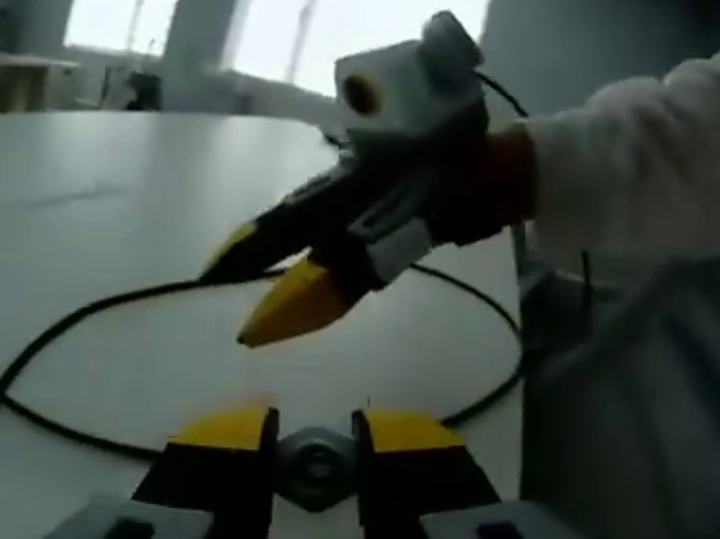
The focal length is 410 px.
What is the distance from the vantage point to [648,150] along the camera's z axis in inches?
7.33

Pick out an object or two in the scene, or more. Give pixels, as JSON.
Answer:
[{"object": "small grey cable gland", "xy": [320, 467]}]

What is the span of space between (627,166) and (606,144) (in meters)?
0.018

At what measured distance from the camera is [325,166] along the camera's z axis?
1123 millimetres

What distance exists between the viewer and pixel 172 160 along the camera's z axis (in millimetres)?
718

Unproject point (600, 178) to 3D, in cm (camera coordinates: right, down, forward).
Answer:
(14.0, -4.8, 20.5)

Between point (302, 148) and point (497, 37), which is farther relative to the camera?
point (497, 37)

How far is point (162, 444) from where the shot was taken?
0.198 m

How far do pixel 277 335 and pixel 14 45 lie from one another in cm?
564.1

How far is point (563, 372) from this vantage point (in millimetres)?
343

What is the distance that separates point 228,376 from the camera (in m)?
0.273

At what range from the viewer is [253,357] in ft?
0.989

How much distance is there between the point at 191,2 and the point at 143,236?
9.723ft

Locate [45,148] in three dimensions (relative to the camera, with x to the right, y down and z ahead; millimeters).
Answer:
(-565, -206, 562)

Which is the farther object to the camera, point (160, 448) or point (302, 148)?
point (302, 148)

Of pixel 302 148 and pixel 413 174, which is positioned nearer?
pixel 413 174

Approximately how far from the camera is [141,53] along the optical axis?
8.782 feet

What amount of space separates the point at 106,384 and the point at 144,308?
0.320 feet
